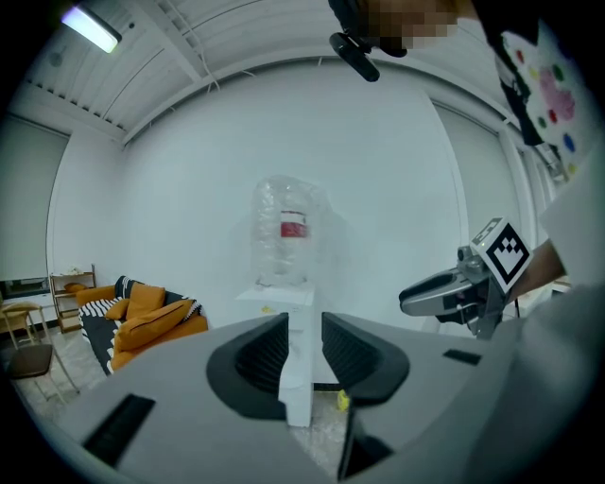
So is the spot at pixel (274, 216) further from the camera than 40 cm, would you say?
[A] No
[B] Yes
[B]
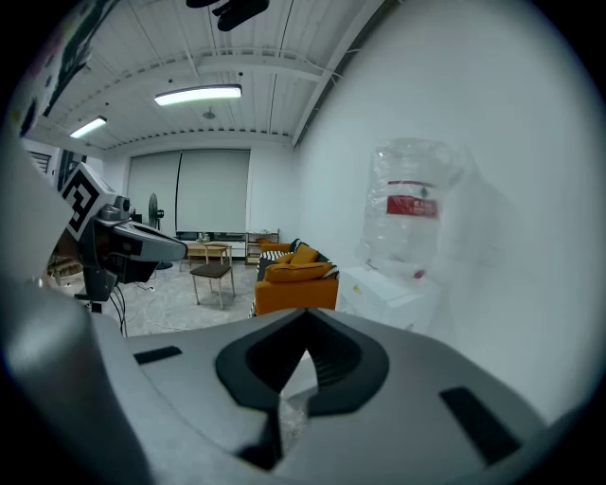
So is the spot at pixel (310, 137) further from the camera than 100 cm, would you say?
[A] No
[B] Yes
[B]
